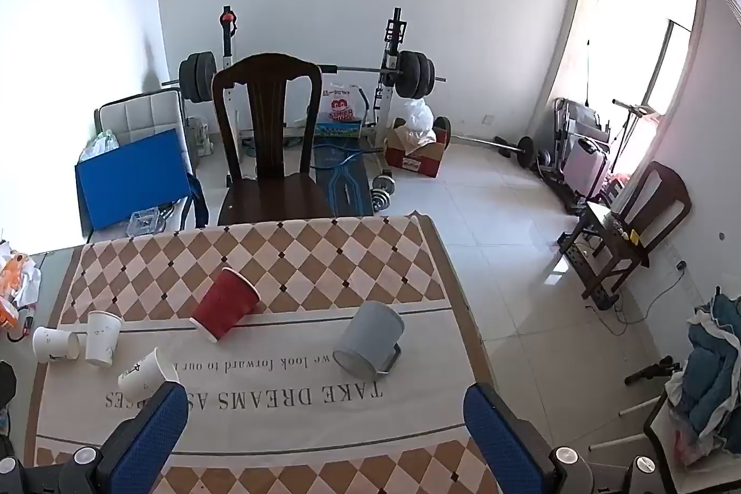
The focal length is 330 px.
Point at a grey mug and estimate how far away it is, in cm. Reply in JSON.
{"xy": [371, 339], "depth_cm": 49.1}
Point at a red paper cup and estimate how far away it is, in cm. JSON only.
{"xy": [225, 310], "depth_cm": 52.7}
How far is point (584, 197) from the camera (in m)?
1.982
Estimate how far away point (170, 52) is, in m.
1.633
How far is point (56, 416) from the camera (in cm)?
43.3
